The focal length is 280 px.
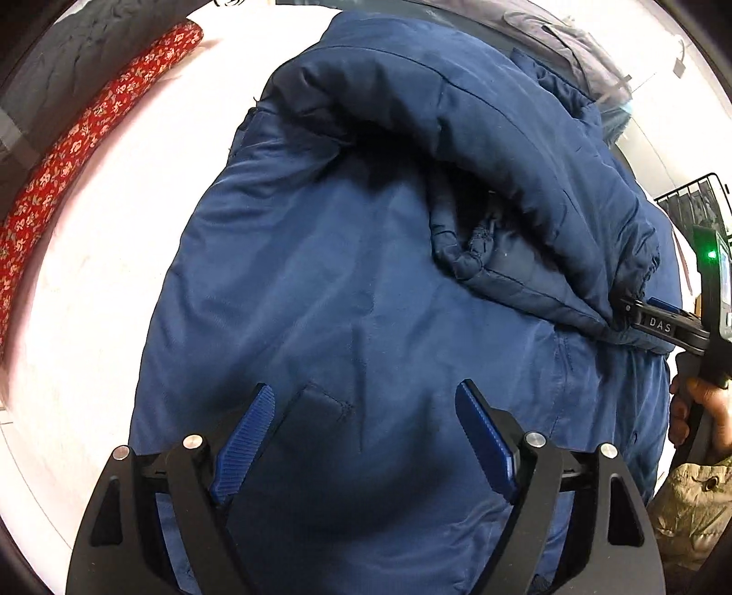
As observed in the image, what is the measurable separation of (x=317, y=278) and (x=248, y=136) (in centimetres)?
10.4

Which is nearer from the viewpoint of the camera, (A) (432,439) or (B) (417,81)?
(B) (417,81)

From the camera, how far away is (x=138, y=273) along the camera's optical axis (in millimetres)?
158

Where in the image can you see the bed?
[115,220]

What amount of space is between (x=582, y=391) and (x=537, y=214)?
0.165 metres

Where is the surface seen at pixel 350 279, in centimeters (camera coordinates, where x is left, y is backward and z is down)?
(0.8, -15.5, -1.5)

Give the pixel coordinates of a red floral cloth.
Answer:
[82,137]

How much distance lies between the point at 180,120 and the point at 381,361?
280 mm

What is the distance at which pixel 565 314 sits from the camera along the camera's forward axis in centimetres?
17.2

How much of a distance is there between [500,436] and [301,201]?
15.8 centimetres

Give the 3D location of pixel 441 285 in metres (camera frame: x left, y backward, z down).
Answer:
(-0.047, -0.167, -0.013)

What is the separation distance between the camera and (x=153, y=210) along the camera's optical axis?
166 millimetres

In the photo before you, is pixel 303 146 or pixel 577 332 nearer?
pixel 303 146

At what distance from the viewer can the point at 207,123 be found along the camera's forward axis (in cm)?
18.3

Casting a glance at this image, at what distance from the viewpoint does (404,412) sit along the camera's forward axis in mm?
150

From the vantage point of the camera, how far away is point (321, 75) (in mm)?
107

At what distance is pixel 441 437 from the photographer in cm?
15.3

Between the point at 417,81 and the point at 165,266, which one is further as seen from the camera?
the point at 165,266

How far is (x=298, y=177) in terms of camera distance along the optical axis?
0.157 metres
